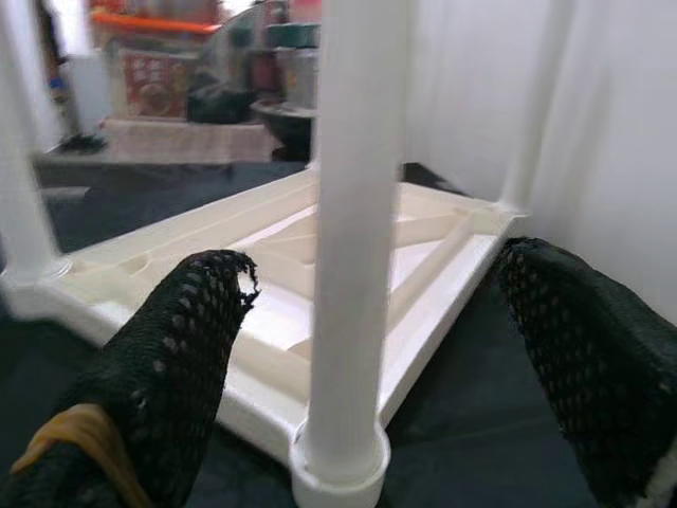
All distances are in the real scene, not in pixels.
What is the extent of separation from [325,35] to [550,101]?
41.4 cm

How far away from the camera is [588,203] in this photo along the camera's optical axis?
0.473 metres

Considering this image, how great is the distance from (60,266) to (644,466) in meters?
0.401

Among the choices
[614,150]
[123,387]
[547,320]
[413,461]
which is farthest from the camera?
[614,150]

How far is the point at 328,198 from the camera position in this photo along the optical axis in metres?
0.151

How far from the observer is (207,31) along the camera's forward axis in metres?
1.121

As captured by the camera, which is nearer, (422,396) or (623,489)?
(623,489)

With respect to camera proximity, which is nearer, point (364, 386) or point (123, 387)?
point (123, 387)

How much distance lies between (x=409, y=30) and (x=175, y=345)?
0.118 meters

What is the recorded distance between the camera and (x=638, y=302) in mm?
68

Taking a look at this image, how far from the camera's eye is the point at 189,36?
1.113 meters

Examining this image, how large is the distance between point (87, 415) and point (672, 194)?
0.475 meters

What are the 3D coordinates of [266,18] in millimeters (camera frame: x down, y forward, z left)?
(-619, 1162, 201)

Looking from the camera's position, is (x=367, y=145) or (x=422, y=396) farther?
(x=422, y=396)

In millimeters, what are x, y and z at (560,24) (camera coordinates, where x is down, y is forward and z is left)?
(-228, 441, -229)

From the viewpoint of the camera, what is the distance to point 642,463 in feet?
0.198

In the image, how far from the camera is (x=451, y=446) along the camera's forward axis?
0.254m

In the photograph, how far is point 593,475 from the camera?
7.0cm

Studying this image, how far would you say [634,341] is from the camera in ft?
0.202

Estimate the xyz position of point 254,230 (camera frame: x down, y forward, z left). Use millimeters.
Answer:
(-17, 473, 94)

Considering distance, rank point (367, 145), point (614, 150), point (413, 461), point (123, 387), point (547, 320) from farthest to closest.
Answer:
point (614, 150) → point (413, 461) → point (367, 145) → point (547, 320) → point (123, 387)

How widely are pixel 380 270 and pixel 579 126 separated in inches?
17.37
